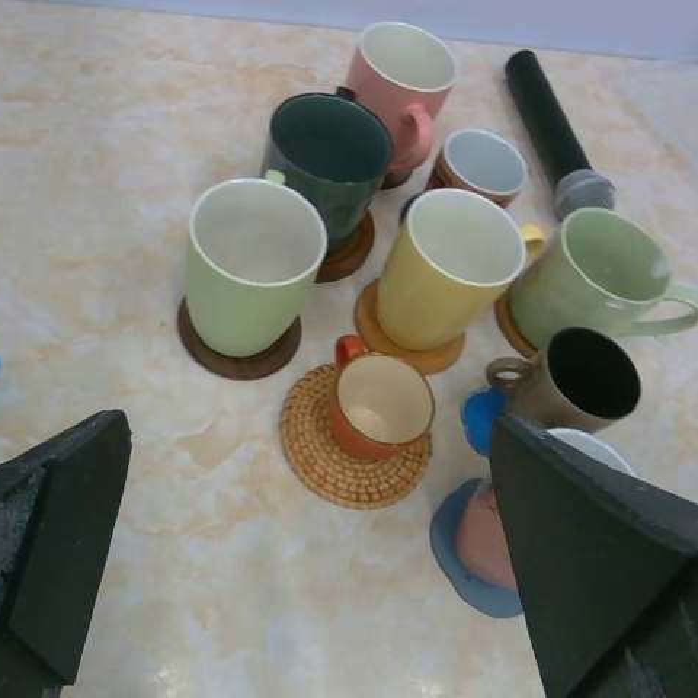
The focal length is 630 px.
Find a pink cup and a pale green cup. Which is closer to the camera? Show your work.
Pink cup: at (403, 69), depth ~ 52.0 cm
Pale green cup: at (256, 246), depth ~ 41.7 cm
Compare the depths: 41.7 < 52.0
Closer to the camera: pale green cup
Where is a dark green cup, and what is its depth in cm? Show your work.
Pixel: (330, 141)
Edges: (285, 102), (369, 204)
Size in pixels = sqrt((369 - 285)**2 + (204 - 102)**2) = 132 px
Real size ~ 9.6 cm
Depth = focal length * real size / size in pixels = 630 * 9.6 / 132 = 45.8 cm
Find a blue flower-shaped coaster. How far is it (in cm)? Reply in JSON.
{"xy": [487, 596], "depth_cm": 39.8}
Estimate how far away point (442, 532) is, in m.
0.413
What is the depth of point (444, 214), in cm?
43.1
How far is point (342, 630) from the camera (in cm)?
37.1
